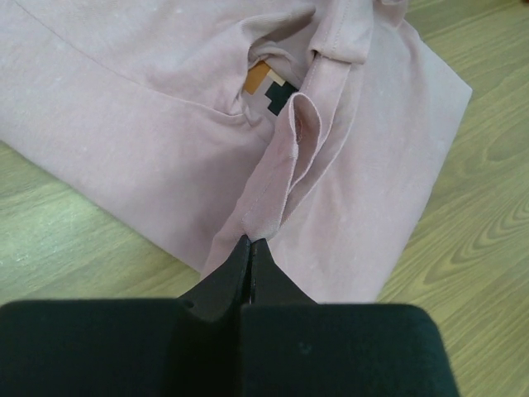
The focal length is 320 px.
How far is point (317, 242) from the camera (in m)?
0.234
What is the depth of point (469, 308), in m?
0.302
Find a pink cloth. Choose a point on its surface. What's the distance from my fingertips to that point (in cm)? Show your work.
Where the fingertips would meet: at (252, 243), depth ≈ 14.9 cm
Pink cloth: at (121, 99), depth ≈ 20.6 cm
Ahead = object depth − fingertip depth = 20.6 − 14.9 = 5.7 cm
Right of the fingertips ≈ -8.7 cm
Down from the fingertips ≈ -8.5 cm
Distance = √(ahead² + right² + down²) = √(5.7² + (-8.7)² + (-8.5)²) = 13.4 cm
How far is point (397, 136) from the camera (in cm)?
25.6
